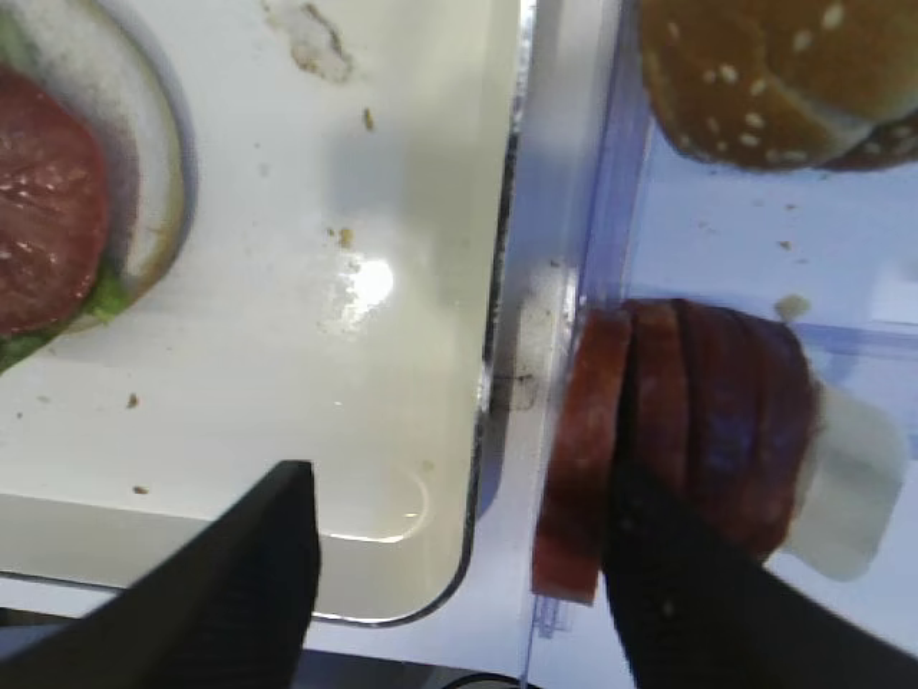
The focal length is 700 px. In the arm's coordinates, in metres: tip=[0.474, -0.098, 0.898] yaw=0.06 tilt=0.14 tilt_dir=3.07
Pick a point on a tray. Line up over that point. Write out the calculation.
Tray: at (313, 329)
Going straight down, the gripper lands at: (492, 380)
Offset right in the image ~ -0.052 m
Offset up in the image ~ 0.001 m
Image right, in the arm's axes = (cos(yaw), sin(yaw)) = (cos(0.06), sin(0.06)) = (0.998, 0.060)
Image up, in the arm's axes = (-sin(yaw), cos(yaw)) = (-0.060, 0.998)
Move = offset right * image right + offset up * image up = -0.052 * (0.998, 0.060) + 0.001 * (-0.060, 0.998) = (-0.052, -0.002) m
Goal = tip + move = (0.474, -0.098) + (-0.052, -0.002) = (0.422, -0.100) m
Distance to move = sqrt((-0.052)**2 + (-0.002)**2) = 0.052 m
Lined up before the move (within 0.02 m)? 0.052 >= 0.02, so no
